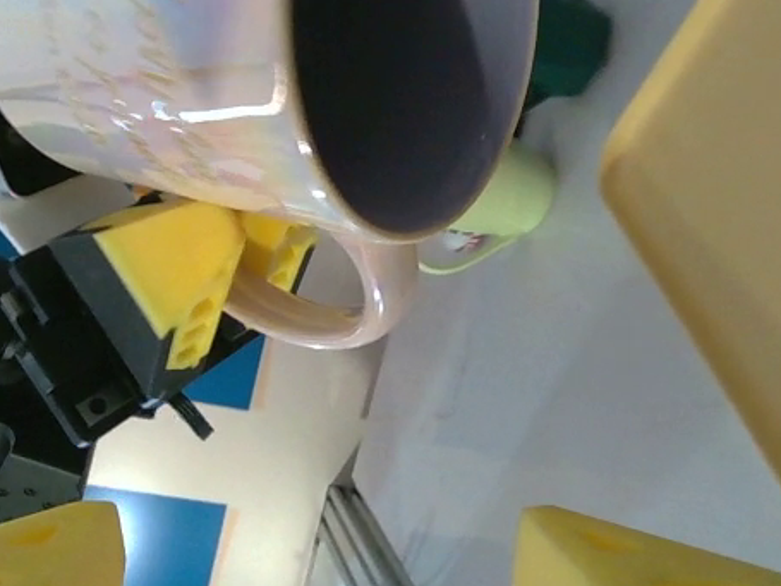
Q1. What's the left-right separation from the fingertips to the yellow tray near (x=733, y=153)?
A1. Approximately 21.3 centimetres right.

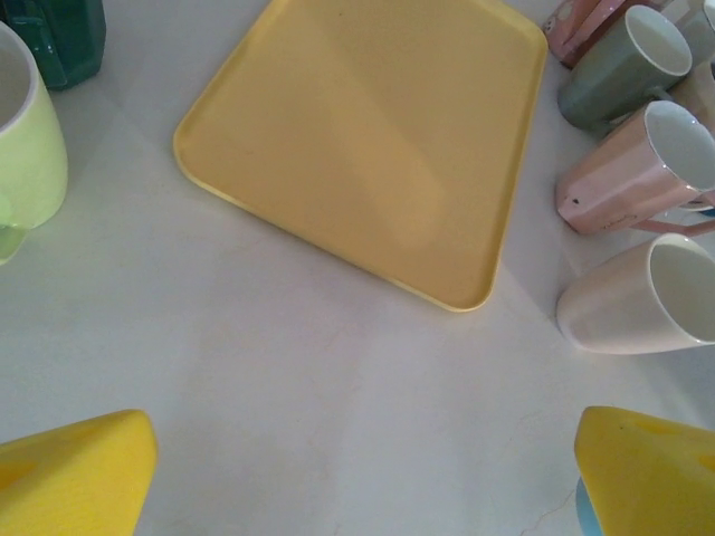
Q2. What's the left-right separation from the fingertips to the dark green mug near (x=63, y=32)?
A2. Approximately 17.8 centimetres left.

